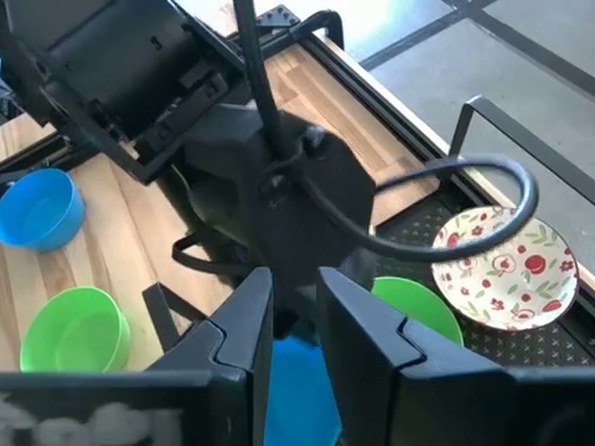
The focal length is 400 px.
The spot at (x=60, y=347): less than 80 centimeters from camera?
yes
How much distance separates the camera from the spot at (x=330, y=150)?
15.9 centimeters
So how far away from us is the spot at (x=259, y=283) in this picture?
9.4 centimeters
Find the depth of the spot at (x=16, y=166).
60.2 centimeters
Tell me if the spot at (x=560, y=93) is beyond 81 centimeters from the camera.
yes
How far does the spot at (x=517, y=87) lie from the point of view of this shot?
159.6 centimeters
